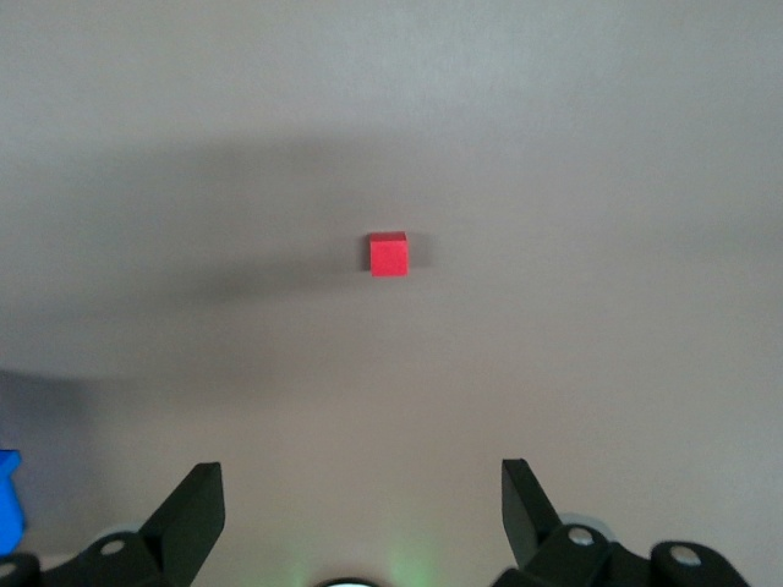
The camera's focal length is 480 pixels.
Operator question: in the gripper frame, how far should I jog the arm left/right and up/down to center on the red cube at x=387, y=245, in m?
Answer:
right: 0.007 m, up: 0.074 m
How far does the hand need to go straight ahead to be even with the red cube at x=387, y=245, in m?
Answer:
0.292 m
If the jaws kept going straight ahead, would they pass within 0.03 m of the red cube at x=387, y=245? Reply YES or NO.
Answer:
NO
